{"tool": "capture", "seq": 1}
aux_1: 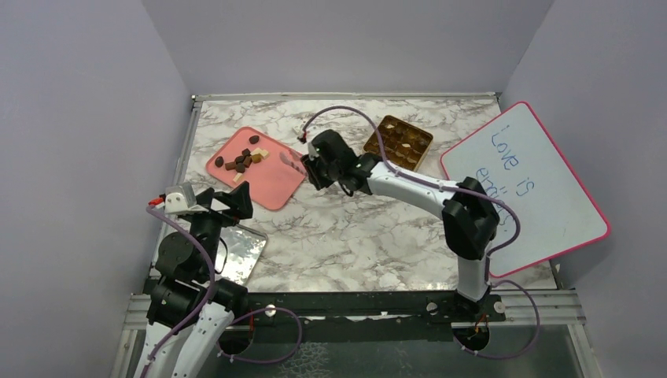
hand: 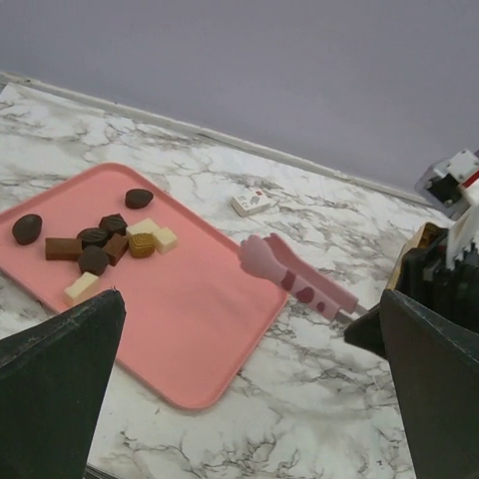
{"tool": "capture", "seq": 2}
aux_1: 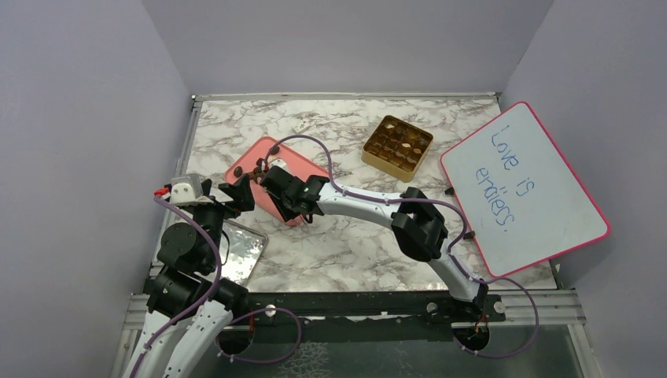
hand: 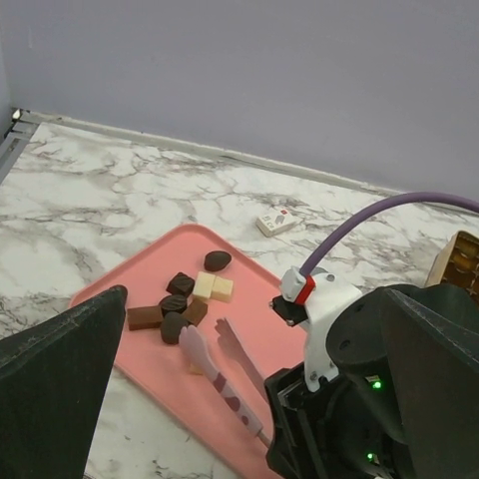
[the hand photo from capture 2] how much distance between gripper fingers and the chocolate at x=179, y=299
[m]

0.361

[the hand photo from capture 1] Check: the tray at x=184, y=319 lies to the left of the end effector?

yep

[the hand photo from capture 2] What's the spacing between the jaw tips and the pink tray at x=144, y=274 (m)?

0.401

